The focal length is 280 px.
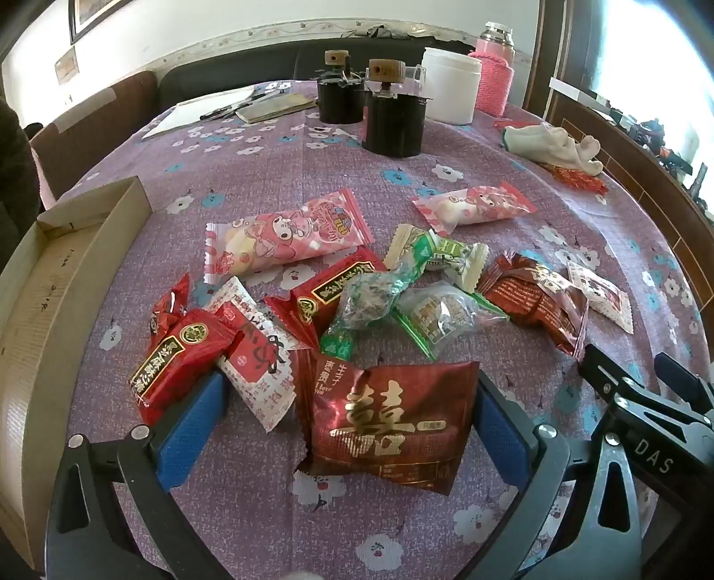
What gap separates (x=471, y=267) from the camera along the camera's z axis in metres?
0.132

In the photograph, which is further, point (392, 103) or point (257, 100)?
point (257, 100)

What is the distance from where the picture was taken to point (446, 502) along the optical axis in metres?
0.078

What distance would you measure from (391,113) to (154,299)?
223mm

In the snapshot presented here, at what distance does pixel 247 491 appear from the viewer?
0.269 ft

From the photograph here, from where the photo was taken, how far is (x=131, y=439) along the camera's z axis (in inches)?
2.23

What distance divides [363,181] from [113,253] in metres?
0.190

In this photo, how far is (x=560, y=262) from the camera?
0.153 m

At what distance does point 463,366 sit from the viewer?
84 mm

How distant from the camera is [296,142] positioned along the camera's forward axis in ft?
0.800

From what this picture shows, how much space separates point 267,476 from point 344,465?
0.121ft

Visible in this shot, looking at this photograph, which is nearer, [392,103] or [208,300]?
[208,300]

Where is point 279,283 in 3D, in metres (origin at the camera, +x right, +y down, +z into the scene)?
(-0.034, -0.005, 0.143)

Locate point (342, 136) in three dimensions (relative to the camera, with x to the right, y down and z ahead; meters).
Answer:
(-0.001, -0.158, 0.248)

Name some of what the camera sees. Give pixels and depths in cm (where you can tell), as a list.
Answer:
- dark red snack packet (388, 420): 7.6 cm
- cardboard box (49, 286)

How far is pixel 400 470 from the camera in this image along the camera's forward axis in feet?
0.236

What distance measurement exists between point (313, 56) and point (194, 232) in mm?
1330

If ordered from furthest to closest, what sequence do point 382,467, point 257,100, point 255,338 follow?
point 257,100
point 255,338
point 382,467
